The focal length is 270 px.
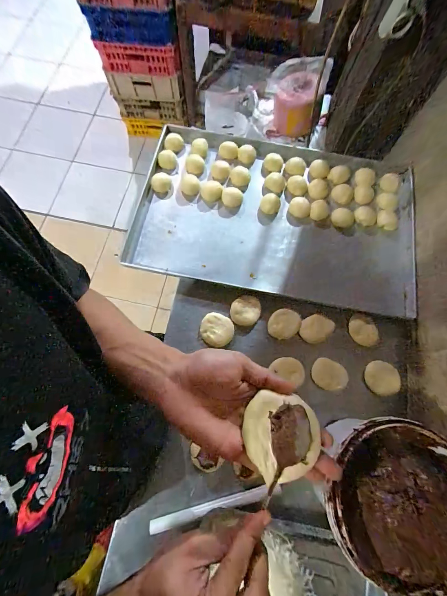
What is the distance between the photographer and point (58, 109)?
6.484 feet

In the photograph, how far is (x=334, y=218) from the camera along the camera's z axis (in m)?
0.712

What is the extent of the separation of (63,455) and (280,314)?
497 millimetres

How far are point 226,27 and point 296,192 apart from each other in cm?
125.9

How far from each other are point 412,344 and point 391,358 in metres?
0.053

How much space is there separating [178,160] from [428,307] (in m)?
0.730

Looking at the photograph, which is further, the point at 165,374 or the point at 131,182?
the point at 131,182

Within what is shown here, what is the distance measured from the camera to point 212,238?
691mm

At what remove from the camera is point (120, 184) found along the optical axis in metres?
1.686

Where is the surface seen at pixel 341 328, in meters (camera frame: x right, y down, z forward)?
(0.278, 0.072, 0.631)

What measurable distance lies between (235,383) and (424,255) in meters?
0.603

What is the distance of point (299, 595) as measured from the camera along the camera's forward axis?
475 millimetres

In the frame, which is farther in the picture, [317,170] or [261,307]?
[317,170]

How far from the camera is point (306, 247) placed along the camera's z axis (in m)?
0.696

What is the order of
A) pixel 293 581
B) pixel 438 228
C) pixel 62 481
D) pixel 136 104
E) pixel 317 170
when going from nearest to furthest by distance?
pixel 62 481 → pixel 293 581 → pixel 438 228 → pixel 317 170 → pixel 136 104

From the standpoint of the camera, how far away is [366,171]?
75.3 cm

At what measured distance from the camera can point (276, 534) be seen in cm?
51.1

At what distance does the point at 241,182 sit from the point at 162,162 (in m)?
0.237

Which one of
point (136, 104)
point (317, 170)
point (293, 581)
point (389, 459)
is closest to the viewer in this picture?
point (389, 459)

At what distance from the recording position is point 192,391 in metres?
0.243

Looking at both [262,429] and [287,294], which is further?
[287,294]

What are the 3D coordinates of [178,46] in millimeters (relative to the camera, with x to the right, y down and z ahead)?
(-221, -1220, 1302)

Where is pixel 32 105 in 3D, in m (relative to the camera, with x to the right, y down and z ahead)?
(-1.452, -1.468, 2.045)
